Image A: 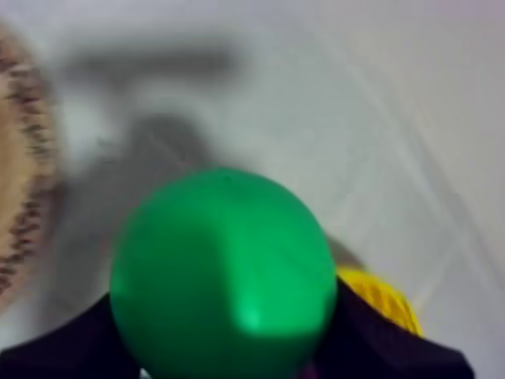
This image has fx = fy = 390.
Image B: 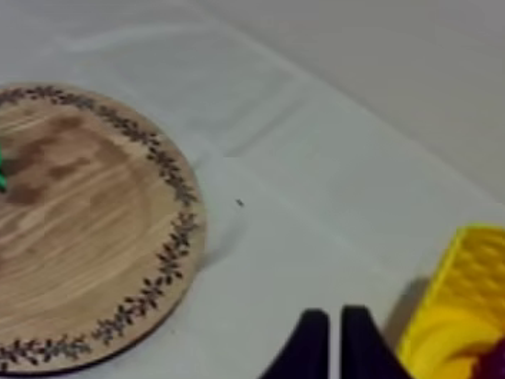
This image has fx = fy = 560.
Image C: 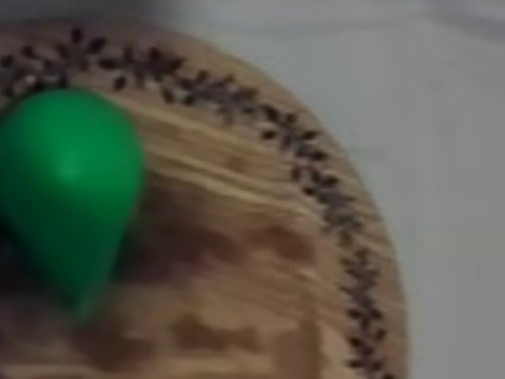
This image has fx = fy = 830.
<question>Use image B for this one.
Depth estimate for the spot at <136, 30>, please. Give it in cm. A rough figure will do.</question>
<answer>about 65 cm</answer>
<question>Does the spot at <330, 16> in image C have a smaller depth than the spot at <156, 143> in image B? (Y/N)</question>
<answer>Y</answer>
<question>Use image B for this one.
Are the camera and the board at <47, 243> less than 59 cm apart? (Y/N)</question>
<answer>Y</answer>
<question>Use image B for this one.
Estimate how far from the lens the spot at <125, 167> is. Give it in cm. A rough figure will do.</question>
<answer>about 50 cm</answer>
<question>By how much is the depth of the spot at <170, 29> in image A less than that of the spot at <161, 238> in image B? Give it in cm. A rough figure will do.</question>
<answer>13 cm</answer>
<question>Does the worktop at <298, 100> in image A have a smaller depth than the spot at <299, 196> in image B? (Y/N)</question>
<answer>Y</answer>
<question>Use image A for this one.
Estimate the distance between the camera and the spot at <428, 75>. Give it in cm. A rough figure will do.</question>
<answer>about 34 cm</answer>
